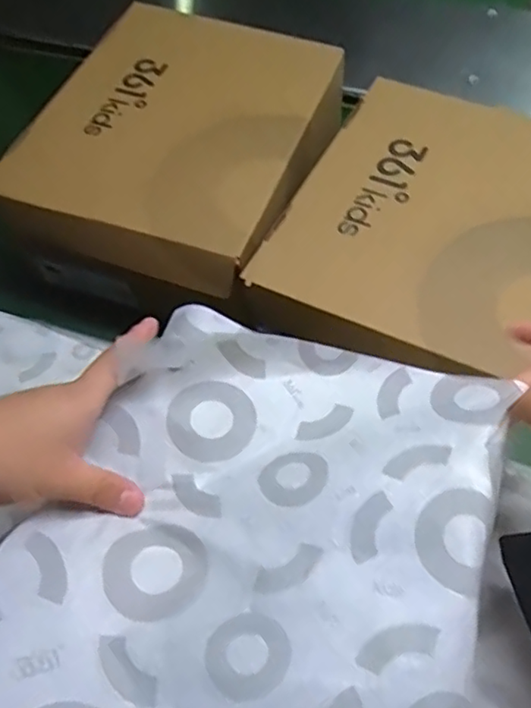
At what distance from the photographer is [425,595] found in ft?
0.846

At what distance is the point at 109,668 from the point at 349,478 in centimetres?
13.6

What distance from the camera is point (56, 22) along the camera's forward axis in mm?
1000

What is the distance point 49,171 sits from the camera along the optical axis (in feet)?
1.783

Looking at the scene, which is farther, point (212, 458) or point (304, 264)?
point (304, 264)

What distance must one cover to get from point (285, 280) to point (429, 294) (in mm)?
116

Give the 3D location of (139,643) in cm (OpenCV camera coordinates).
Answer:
(-5.4, 12.5, 25.8)

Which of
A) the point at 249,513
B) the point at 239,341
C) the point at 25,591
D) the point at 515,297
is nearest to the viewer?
the point at 25,591

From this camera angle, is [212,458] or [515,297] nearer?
[212,458]

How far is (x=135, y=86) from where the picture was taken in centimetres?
57.5

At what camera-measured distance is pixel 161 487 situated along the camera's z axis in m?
0.312

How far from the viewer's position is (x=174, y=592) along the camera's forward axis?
274mm

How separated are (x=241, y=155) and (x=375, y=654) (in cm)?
43.6

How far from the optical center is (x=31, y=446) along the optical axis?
0.920 ft

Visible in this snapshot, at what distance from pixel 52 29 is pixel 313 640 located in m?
1.063

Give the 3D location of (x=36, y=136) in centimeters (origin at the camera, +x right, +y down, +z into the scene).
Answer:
(-20.5, -19.4, 54.4)

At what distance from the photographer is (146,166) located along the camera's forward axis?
1.829ft

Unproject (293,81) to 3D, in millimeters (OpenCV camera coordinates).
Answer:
(28, -263, 579)

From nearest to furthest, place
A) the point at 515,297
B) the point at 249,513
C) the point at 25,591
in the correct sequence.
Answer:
the point at 25,591
the point at 249,513
the point at 515,297

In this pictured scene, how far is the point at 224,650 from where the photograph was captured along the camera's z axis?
0.832 feet

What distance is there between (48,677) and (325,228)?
0.377 metres

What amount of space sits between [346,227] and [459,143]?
13.1cm
